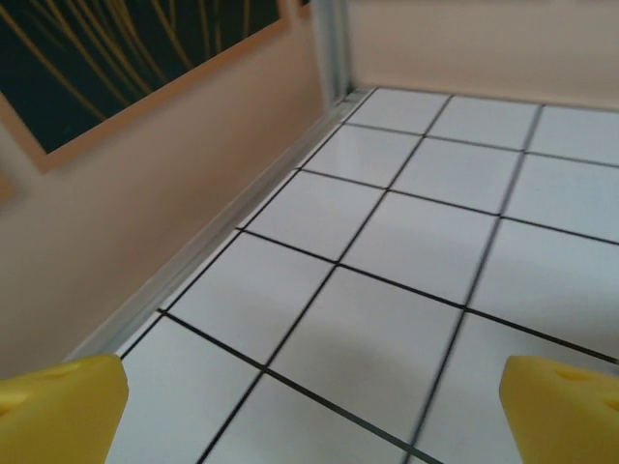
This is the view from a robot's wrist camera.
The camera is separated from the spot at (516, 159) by 36 centimetres.
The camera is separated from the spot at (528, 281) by 27 centimetres.
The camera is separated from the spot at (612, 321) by 24 centimetres.
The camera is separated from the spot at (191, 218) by 39 centimetres.
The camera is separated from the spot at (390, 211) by 34 centimetres.
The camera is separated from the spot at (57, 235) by 29 centimetres.
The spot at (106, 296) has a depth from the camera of 33 centimetres.
